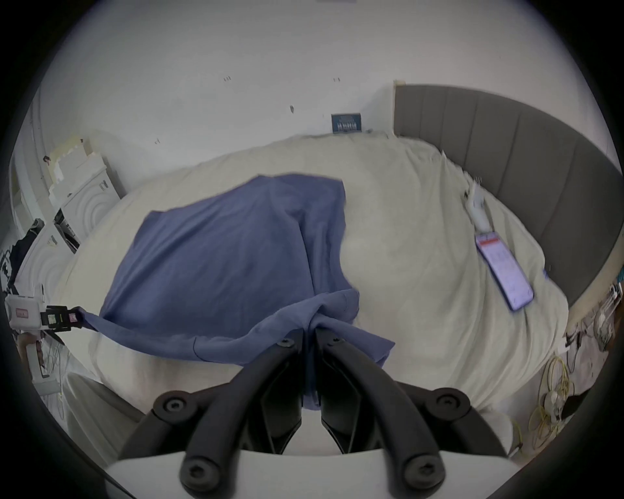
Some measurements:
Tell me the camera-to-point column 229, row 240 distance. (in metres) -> 0.342 m
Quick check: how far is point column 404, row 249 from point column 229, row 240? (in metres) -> 0.322 m
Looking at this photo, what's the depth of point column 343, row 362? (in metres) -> 0.067 m
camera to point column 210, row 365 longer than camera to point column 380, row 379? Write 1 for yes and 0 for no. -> 1
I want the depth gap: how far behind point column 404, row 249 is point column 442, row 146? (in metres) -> 0.192 m
